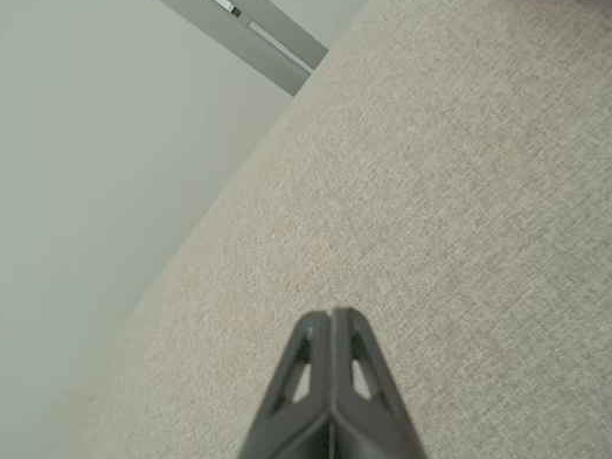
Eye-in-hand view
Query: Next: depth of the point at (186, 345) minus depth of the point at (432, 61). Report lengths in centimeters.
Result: 7.9
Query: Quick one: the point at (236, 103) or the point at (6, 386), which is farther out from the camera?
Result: point at (6, 386)
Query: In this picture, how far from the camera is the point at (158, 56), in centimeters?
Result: 72.0
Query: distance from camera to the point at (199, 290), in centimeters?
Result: 38.8
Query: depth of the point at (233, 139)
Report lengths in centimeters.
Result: 78.8
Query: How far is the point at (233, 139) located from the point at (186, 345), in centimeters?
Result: 46.8
